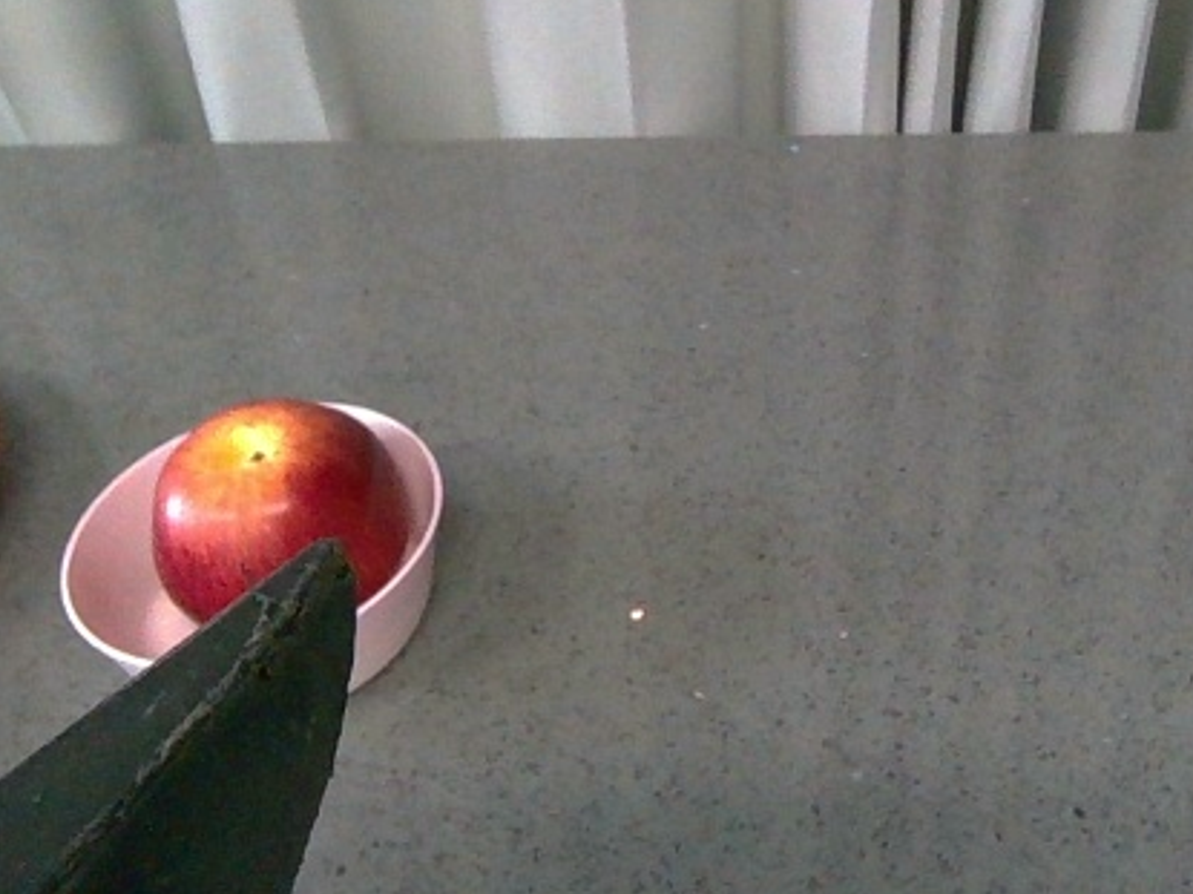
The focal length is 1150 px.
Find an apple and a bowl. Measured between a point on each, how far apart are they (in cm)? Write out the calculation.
Apple: pixel (268, 475), depth ≈ 34.1 cm
Bowl: pixel (116, 602), depth ≈ 36.9 cm
Difference across the image ≈ 7.7 cm
Depth difference = 36.9 - 34.1 = 2.8 cm
Distance = √(difference across the image² + depth difference²) = √(7.7² + 2.8²) = 8.2 cm
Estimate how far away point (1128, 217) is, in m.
0.64
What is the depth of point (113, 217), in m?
0.64
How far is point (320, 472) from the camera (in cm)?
34.9
